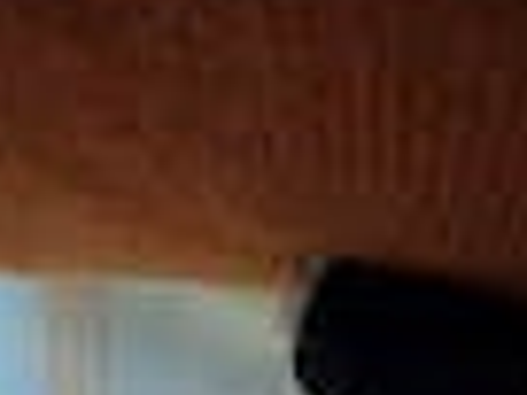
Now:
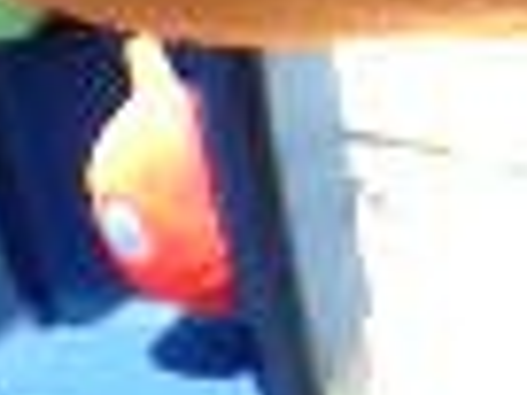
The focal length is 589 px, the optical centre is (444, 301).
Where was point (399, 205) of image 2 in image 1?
out of view
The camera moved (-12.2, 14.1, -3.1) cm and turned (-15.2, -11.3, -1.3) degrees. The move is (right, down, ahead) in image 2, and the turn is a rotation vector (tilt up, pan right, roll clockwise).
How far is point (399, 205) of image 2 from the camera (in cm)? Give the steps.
Match in image 1: out of view, so can't triangulate
Depth by eye ≈ 23.4 cm
